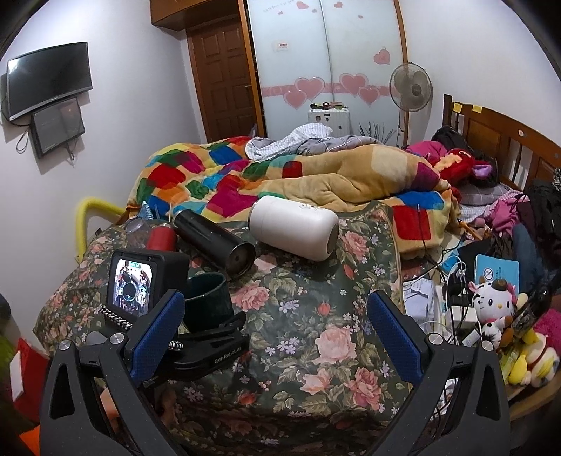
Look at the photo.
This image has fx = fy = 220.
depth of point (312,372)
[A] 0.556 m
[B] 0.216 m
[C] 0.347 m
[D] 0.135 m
B
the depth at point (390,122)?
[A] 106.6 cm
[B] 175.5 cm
B
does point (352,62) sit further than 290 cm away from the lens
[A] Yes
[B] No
B
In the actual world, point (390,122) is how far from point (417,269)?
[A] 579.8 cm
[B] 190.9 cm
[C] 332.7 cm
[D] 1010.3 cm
B
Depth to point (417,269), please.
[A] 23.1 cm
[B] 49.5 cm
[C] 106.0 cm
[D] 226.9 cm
B
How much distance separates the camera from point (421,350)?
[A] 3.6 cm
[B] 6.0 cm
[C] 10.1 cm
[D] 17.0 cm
B
